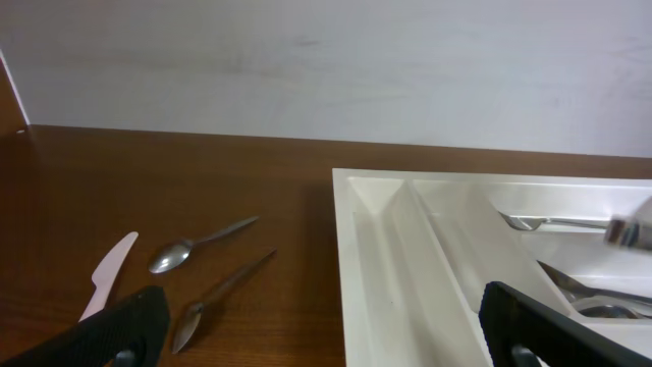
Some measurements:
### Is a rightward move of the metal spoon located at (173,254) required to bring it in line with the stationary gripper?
Yes.

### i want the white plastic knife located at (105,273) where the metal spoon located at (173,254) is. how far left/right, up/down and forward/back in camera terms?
6.1 cm to the right, 1.7 cm up, 1.1 cm forward.

